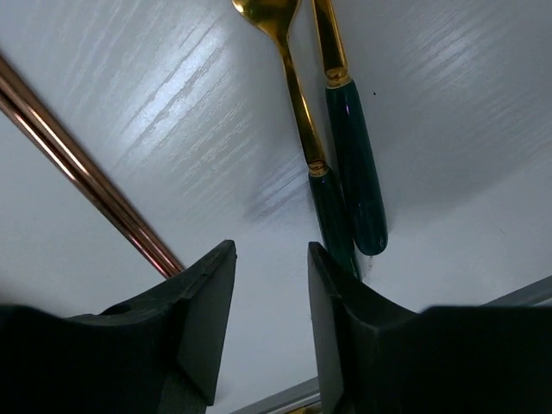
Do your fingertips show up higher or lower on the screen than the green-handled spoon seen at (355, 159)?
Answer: Lower.
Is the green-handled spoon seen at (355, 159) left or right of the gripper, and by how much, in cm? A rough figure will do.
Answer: right 3
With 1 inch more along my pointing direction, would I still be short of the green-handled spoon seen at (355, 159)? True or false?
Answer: False.
